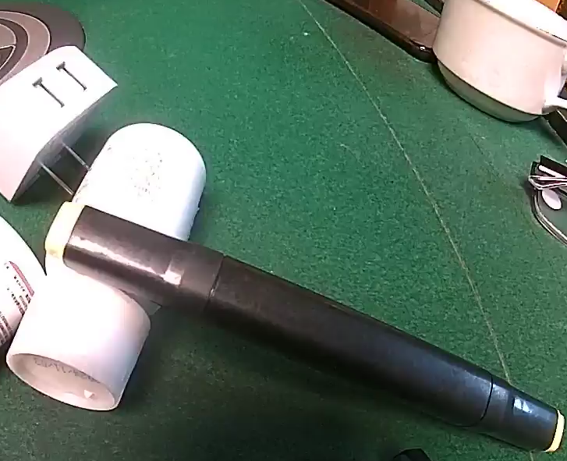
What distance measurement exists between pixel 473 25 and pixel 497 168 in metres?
0.078

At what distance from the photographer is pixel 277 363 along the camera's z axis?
0.471 ft

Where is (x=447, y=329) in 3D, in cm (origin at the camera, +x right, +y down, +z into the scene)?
(6.1, 3.3, 16.5)

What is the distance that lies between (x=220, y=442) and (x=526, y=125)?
272mm

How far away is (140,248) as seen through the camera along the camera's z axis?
11.3 cm

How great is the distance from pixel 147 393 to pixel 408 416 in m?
0.081

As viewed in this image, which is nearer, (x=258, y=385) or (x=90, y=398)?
(x=90, y=398)

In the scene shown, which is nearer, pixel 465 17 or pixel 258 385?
pixel 258 385

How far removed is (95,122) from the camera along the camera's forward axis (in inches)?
8.19

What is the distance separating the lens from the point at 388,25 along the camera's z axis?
32.2cm

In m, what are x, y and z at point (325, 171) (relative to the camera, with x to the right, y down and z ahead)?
(0.019, -0.026, 0.210)

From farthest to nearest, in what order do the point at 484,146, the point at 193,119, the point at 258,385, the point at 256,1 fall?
the point at 256,1
the point at 484,146
the point at 193,119
the point at 258,385

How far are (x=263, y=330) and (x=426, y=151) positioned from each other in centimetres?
16.0

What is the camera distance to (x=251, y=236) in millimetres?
177

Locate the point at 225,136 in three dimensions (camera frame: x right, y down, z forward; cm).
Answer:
(-2.5, -4.3, 21.4)

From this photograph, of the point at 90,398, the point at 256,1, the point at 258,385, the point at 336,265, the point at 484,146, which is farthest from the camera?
the point at 256,1

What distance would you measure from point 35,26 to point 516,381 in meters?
0.330

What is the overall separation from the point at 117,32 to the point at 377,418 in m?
0.265

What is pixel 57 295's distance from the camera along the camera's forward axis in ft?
0.359

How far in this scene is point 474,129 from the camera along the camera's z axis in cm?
26.2

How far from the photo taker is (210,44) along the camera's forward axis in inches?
10.86

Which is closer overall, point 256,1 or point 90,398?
point 90,398

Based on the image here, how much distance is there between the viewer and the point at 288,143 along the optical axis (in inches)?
8.60
